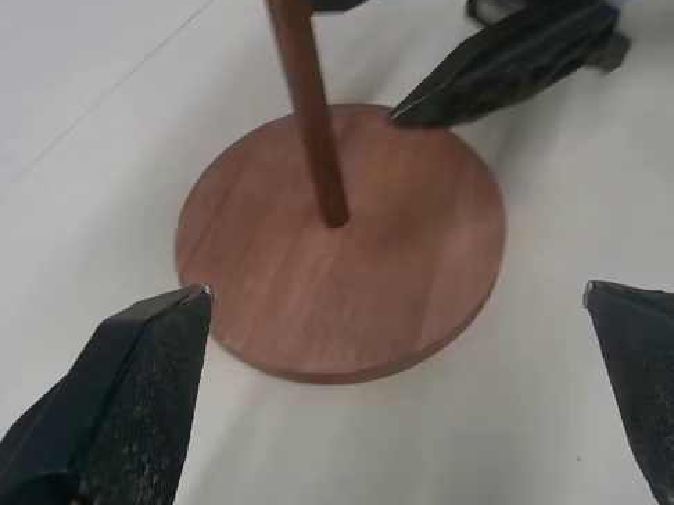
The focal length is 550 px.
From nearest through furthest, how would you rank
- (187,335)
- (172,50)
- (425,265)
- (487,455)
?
(187,335), (487,455), (425,265), (172,50)

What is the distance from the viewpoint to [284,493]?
0.599 ft

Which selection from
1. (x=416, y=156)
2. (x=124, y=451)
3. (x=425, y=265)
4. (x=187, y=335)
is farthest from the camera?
(x=416, y=156)

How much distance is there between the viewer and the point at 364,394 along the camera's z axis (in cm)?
19.8

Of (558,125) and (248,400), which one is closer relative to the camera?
(248,400)

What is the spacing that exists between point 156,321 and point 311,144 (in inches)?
4.87

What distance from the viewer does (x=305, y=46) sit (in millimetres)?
158

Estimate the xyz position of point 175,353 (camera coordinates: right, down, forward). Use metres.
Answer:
(-0.025, 0.016, 0.085)

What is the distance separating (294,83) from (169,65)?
190mm

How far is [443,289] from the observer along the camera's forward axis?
20.9cm

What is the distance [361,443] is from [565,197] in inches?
5.30

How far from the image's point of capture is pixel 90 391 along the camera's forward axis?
0.214ft

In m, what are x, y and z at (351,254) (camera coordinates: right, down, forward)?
(0.006, 0.001, 0.222)

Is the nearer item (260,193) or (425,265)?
(425,265)

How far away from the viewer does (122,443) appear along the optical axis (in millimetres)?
67

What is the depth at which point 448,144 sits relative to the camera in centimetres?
24.7

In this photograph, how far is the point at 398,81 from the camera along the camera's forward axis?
287 millimetres

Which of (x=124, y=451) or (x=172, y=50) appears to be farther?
(x=172, y=50)

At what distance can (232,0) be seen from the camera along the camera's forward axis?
1.168ft

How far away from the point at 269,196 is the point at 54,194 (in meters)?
0.118

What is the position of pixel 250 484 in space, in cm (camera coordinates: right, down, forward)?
(-2.9, 7.9, 18.6)

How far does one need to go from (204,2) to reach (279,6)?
0.243 metres
